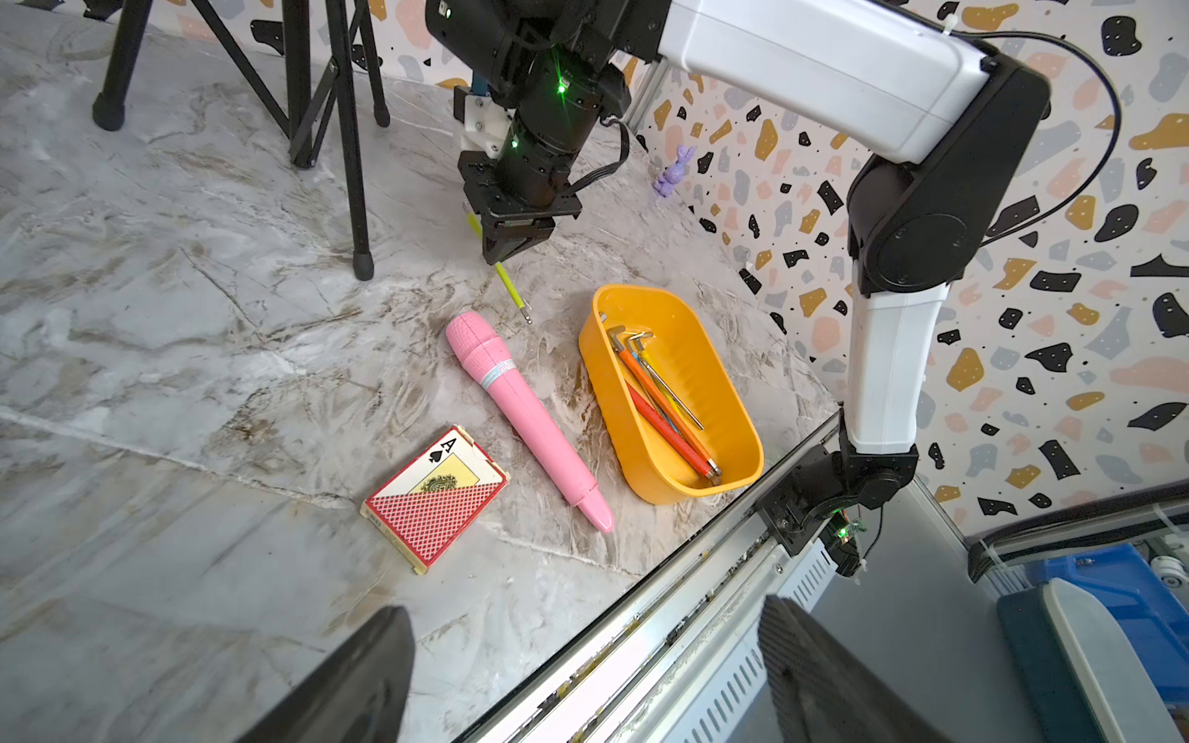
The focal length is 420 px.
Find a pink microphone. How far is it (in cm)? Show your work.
Location: (480, 349)
Opposite edges: (456, 317), (609, 531)
Apparent span = √((609 - 456)² + (531 - 317)²) = 263 px
Real span ≈ 22.7 cm
Distance = focal length × real span / apparent span = 420 × 22.7 / 263 = 36.3 cm
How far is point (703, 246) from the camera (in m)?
0.777
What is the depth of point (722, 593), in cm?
41.9
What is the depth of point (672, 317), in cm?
55.0
